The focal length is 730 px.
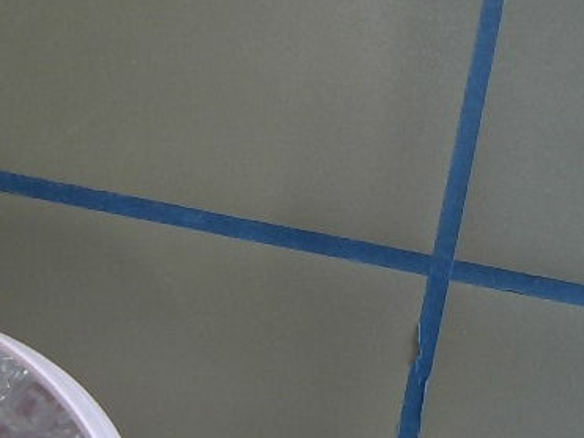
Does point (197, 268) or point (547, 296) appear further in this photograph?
point (197, 268)

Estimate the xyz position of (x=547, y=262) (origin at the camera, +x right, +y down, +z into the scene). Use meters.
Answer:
(0.120, 0.020, 0.332)

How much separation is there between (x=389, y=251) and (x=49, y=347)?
0.167 m

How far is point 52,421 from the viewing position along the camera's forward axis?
30.9cm

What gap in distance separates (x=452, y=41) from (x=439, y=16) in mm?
14

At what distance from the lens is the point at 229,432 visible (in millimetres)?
339

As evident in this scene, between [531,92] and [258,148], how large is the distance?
0.134 meters

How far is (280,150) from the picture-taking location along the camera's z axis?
0.356 meters

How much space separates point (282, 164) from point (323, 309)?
0.073 meters

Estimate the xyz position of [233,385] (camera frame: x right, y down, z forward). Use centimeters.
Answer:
(-2.7, 7.8, 34.2)

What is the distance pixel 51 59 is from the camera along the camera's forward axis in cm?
37.8

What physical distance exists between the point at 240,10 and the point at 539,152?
0.162 meters

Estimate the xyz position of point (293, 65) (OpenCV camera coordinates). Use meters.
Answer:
(0.001, -0.075, 0.362)

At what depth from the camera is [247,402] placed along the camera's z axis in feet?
1.115

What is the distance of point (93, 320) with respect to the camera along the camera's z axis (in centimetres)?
35.5

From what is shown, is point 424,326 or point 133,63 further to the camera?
point 133,63

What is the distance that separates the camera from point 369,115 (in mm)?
354

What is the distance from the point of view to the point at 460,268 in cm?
33.7

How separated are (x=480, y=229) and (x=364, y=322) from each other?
0.071m

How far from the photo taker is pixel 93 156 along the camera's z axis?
14.48 inches

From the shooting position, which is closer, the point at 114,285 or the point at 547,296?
the point at 547,296
